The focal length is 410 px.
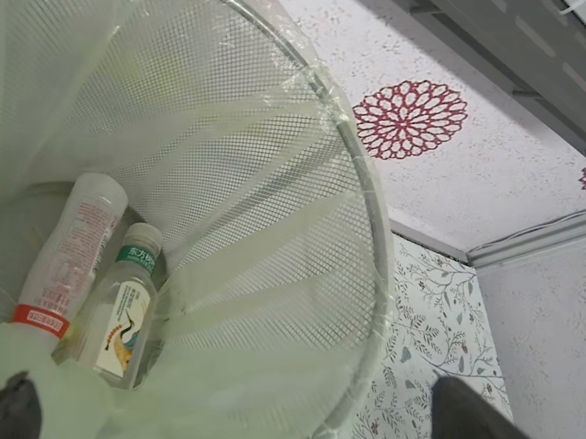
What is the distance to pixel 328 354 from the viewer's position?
0.248 metres

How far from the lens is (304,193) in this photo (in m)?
0.318

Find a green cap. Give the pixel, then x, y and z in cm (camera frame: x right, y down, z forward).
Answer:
(142, 245), at (-16.0, 2.4, 42.4)

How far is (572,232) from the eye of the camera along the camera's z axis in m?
0.816

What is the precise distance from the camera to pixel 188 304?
1.317 ft

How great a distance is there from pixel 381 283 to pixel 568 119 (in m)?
0.314

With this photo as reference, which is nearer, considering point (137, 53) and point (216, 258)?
point (137, 53)

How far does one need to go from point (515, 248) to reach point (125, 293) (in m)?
0.775

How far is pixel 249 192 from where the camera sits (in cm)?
35.8

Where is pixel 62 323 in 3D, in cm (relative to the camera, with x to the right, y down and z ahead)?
(-19.8, 8.2, 34.6)

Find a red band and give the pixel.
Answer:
(42,319)

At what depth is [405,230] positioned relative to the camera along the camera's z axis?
0.813 metres

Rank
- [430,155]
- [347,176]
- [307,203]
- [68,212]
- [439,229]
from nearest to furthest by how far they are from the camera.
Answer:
[347,176]
[307,203]
[68,212]
[430,155]
[439,229]

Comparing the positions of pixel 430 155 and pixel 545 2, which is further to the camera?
pixel 430 155

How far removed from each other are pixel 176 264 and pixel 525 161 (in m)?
0.559

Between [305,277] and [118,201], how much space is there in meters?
0.215

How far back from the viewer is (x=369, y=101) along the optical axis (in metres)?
0.565

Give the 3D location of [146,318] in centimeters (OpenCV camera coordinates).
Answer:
(-14.1, 8.5, 39.1)

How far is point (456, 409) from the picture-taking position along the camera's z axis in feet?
0.314
